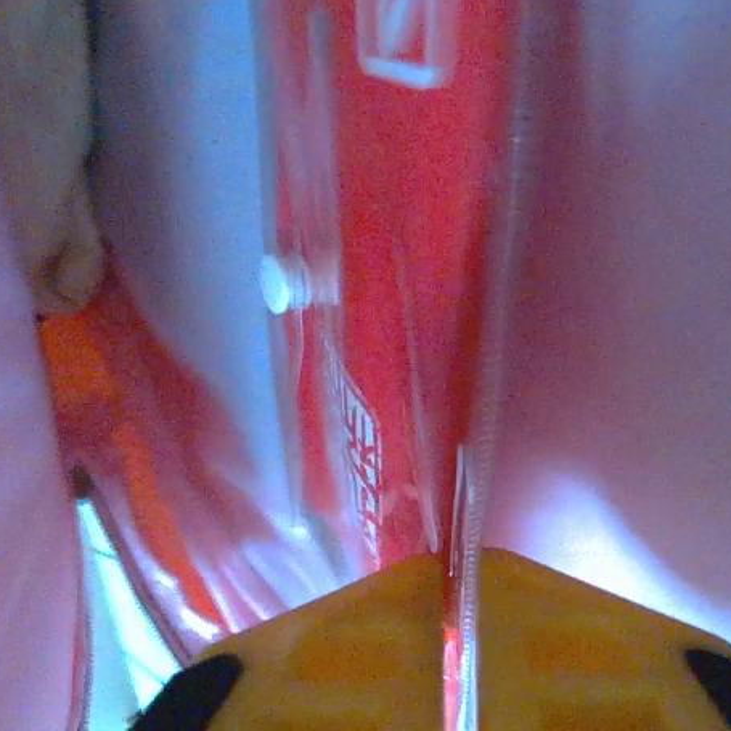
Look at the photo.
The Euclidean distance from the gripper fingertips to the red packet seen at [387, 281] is 6 centimetres.
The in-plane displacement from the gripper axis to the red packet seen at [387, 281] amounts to 1 centimetre left and 3 centimetres up.
